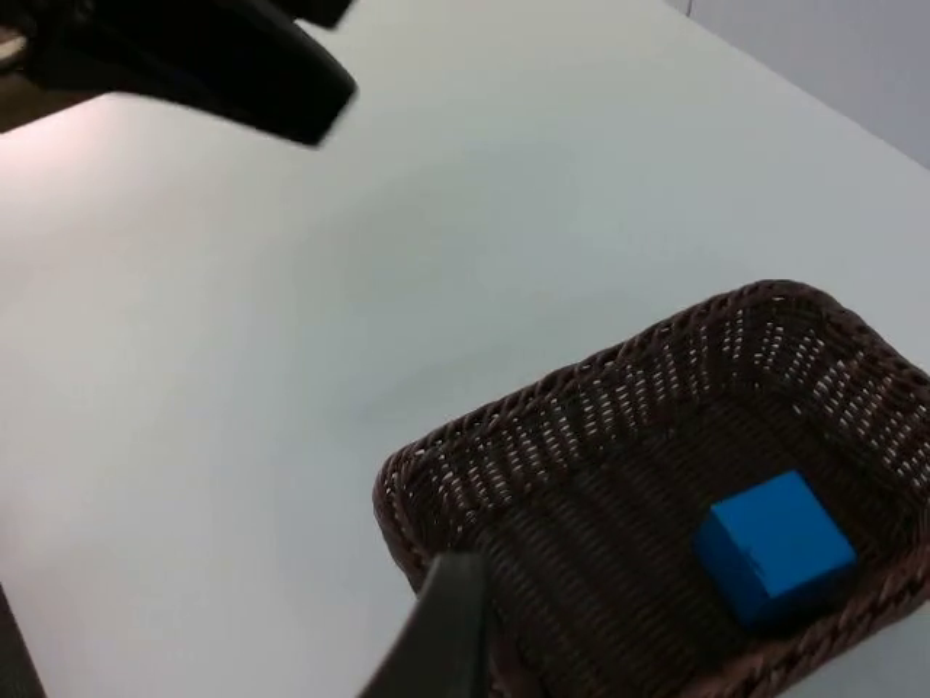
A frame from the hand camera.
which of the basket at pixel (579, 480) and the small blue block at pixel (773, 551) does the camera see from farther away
basket
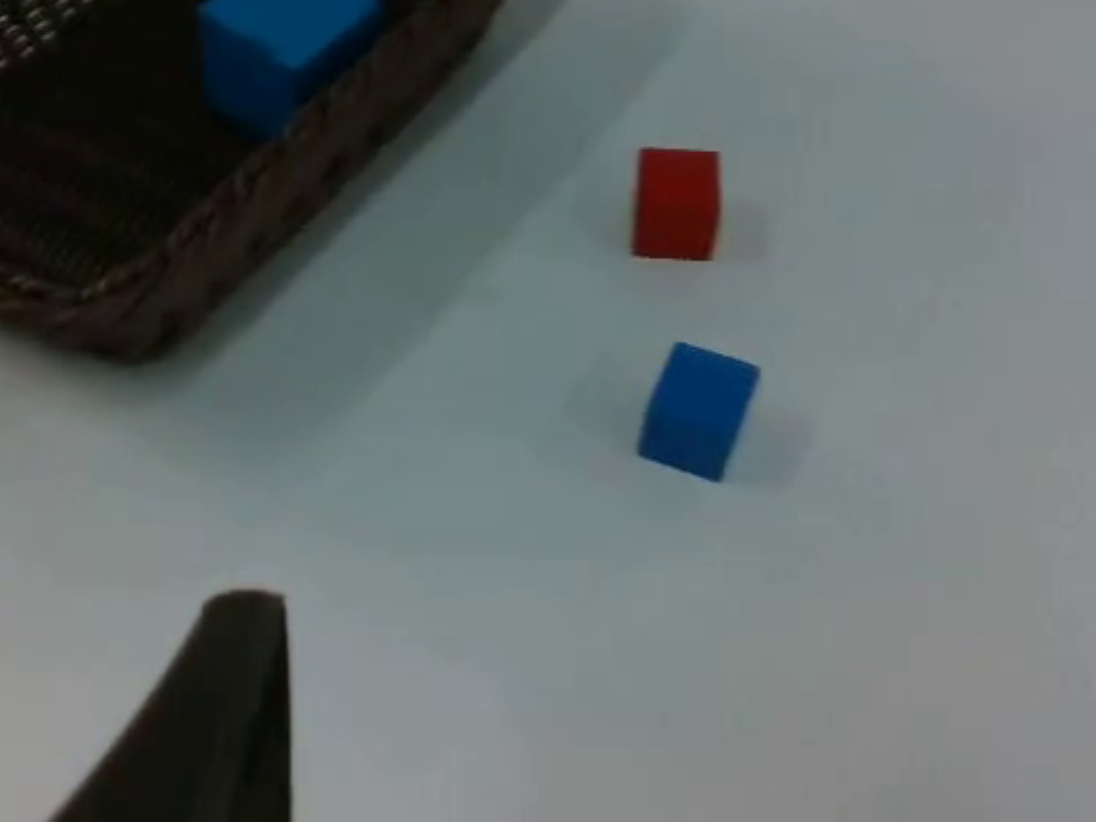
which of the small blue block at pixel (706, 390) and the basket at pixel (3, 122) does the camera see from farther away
basket
